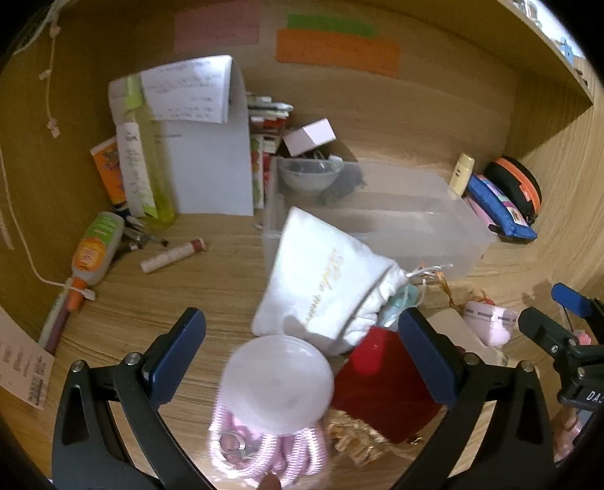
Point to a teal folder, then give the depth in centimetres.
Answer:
I can't tell, because I don't see any teal folder.
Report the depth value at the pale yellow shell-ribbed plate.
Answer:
I can't tell, because I don't see any pale yellow shell-ribbed plate.
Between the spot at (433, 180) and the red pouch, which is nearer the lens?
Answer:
The red pouch, by the look of it.
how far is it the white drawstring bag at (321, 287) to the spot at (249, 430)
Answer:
That's roughly 12.2 cm.
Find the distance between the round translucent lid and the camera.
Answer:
It's about 11.7 cm away.
